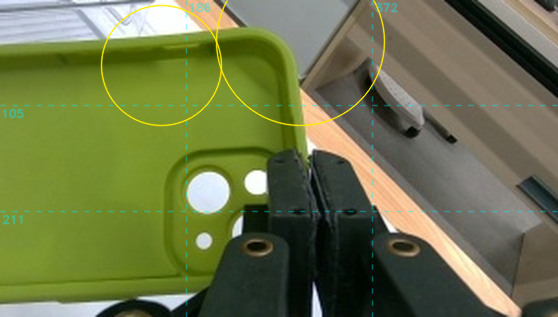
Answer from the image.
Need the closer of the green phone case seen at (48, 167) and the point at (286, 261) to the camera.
point at (286, 261)
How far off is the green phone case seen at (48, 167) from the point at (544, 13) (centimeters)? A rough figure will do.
147
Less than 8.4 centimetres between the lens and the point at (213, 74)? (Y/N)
N
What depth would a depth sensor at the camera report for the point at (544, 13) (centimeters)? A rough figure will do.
121
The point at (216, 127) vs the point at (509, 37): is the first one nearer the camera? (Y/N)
Y
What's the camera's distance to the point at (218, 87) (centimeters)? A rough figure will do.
11
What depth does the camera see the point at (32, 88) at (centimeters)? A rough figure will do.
11
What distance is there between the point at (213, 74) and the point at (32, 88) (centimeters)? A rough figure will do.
5
